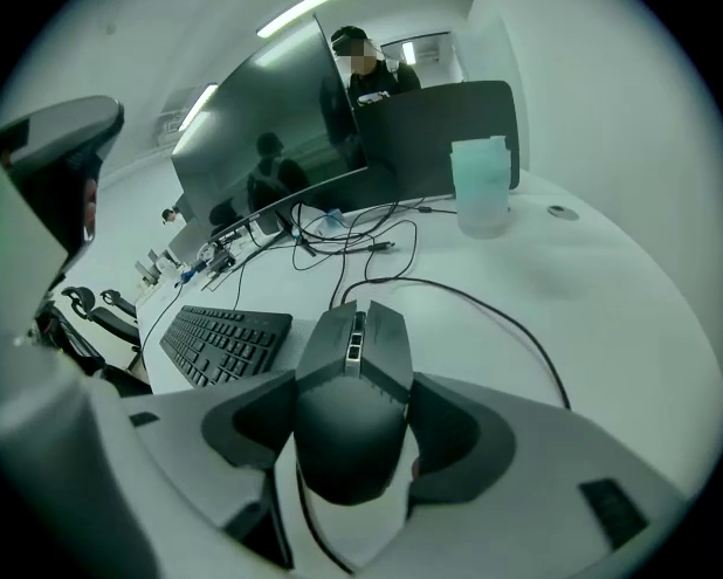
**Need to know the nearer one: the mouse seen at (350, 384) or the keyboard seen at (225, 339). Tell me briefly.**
The mouse.

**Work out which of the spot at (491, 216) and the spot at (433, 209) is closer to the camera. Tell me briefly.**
Should be the spot at (491, 216).

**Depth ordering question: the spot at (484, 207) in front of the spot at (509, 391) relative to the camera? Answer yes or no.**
no

